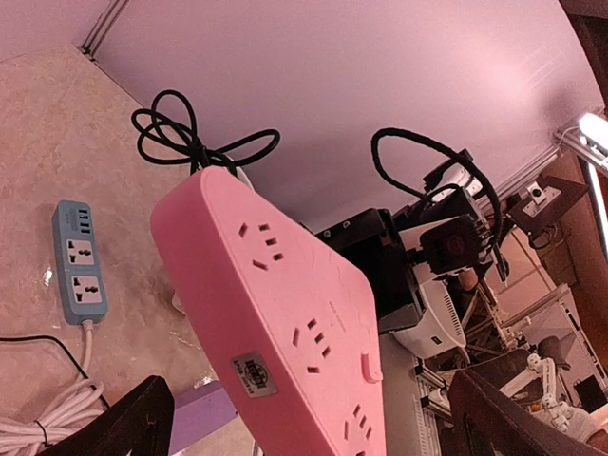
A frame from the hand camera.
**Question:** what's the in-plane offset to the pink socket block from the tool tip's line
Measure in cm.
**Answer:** left: 1.0cm, up: 1.4cm

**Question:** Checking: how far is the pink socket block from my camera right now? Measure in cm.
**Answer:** 11.0cm

